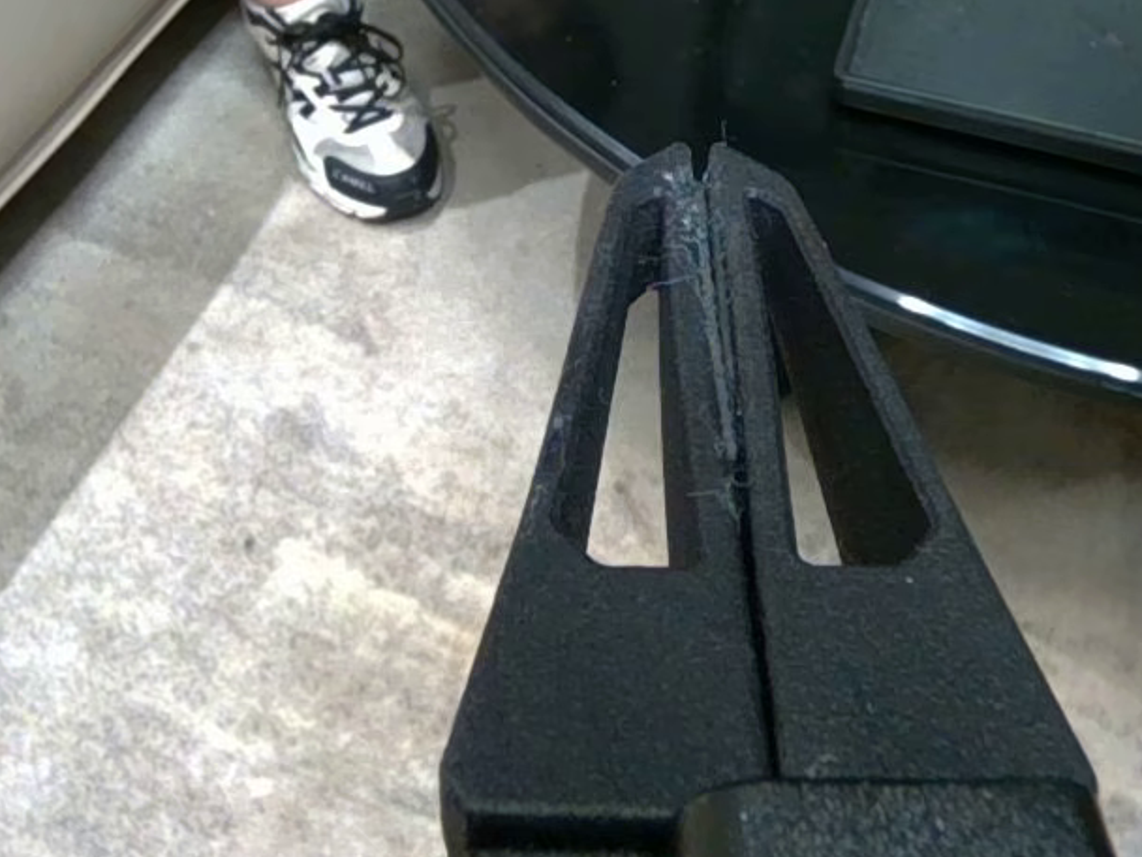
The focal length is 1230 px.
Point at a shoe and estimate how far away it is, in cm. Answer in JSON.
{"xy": [363, 130], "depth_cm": 99.0}
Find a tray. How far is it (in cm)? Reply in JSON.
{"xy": [1056, 32], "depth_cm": 53.2}
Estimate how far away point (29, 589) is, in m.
0.861
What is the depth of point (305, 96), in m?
1.005
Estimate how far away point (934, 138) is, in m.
0.498
